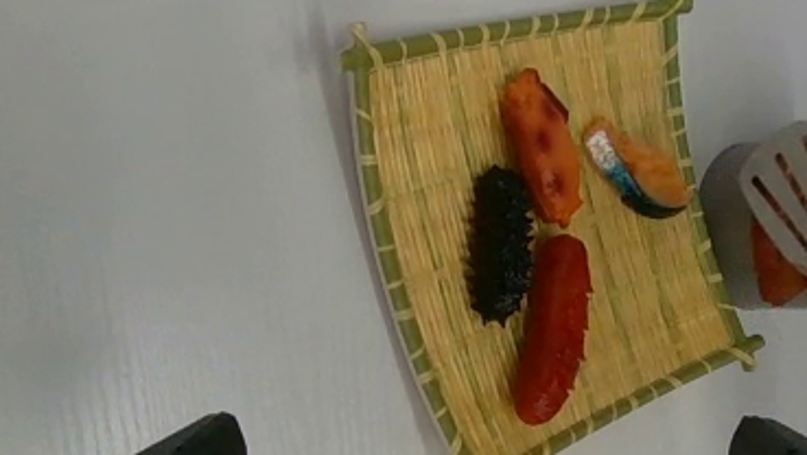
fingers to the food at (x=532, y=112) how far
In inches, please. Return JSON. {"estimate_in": 11.3}
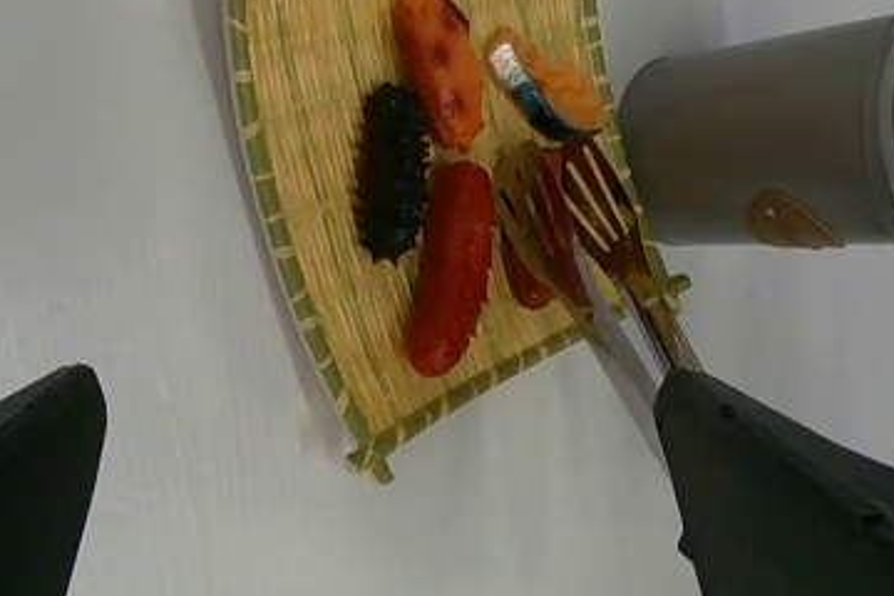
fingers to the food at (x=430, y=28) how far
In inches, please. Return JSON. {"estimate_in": 11.2}
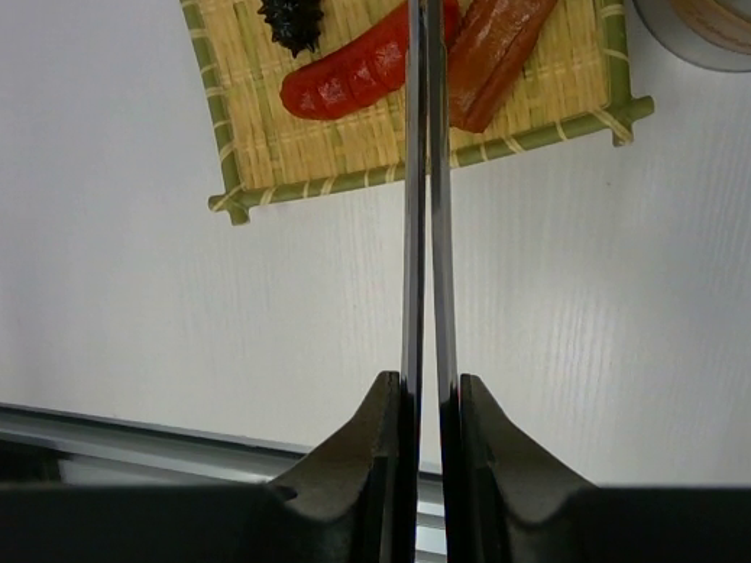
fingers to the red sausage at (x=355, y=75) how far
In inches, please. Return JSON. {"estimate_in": 6.8}
